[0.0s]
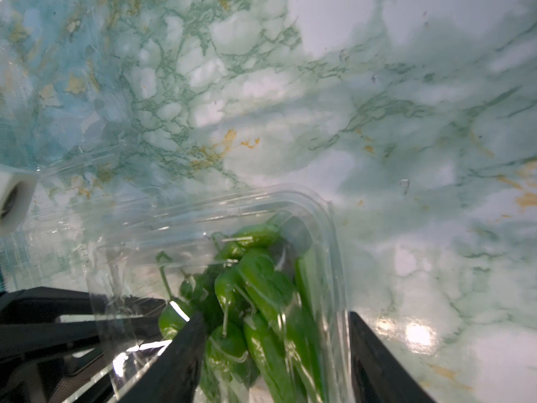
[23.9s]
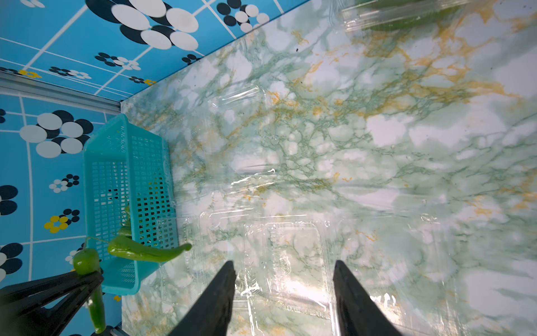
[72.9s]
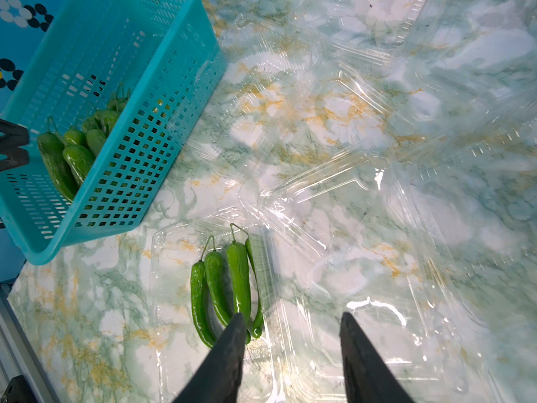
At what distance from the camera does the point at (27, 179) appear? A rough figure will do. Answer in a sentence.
The depth of the point at (27, 179) is 37 centimeters.
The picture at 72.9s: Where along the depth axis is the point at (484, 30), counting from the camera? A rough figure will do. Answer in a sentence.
The z-distance from the camera to the point at (484, 30) is 22 centimeters.
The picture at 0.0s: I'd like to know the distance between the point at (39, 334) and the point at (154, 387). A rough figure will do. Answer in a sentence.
The distance from the point at (39, 334) to the point at (154, 387) is 10 centimeters.
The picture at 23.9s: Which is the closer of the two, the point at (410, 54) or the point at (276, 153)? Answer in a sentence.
Of the point at (410, 54) and the point at (276, 153), the camera is closer to the point at (410, 54).
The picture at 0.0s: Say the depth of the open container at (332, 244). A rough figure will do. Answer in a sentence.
The estimated depth of the open container at (332, 244) from the camera is 14 centimeters.
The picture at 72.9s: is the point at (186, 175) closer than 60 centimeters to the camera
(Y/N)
Y
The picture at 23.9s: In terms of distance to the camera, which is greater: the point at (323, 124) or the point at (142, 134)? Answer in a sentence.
Comparing the point at (323, 124) with the point at (142, 134), the object at greater depth is the point at (142, 134).
